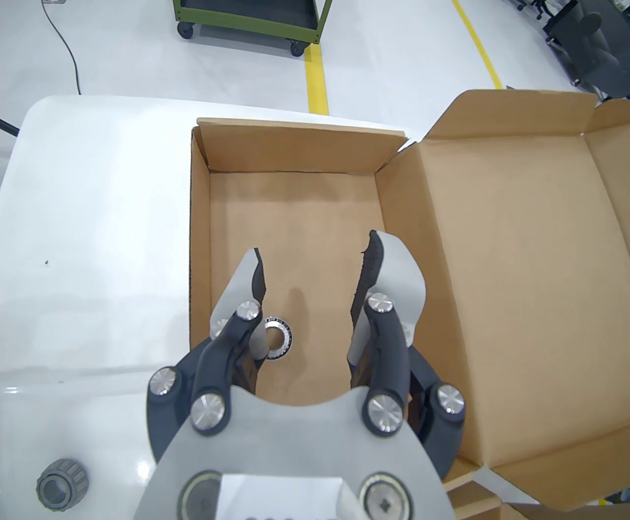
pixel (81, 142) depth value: 9.3in.
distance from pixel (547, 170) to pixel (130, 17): 64.4in.
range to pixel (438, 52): 53.2in.
